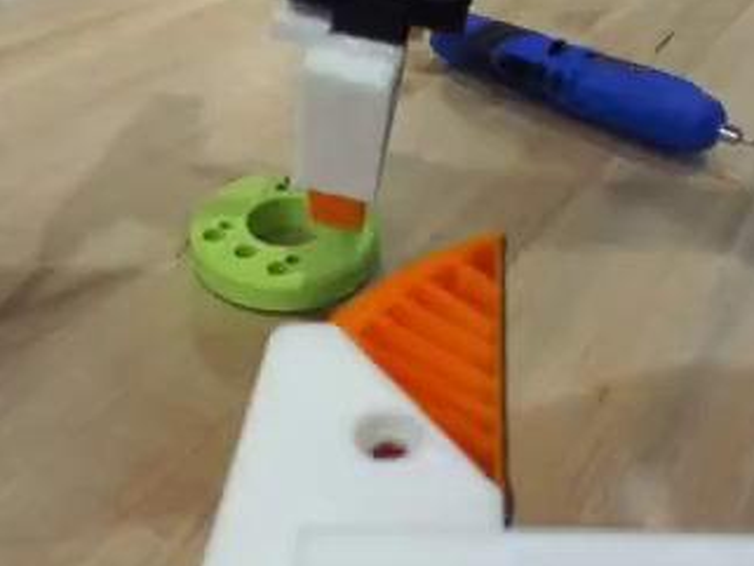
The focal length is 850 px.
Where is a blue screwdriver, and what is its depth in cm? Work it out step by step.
Pixel: (611, 92)
Edges: (433, 35), (753, 142)
Apparent span = √((753 - 433)² + (142 - 35)²) = 337 px
Real span ≈ 22.8 cm
Depth = focal length · real span / apparent span = 850 · 22.8 / 337 = 57.5 cm
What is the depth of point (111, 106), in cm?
50.4
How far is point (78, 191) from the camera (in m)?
0.437
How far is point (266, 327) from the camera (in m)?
0.380
